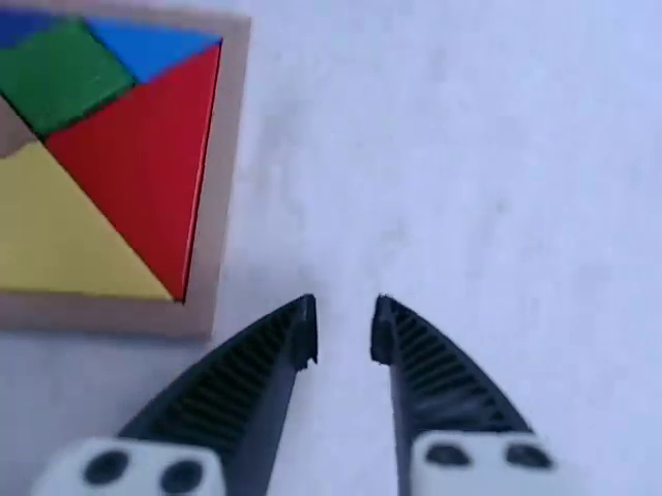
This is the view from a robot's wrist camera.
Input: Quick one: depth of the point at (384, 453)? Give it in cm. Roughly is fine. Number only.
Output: 15
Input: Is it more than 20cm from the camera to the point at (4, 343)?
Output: no
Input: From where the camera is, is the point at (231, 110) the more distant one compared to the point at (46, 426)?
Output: yes
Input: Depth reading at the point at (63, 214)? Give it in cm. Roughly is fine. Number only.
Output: 15
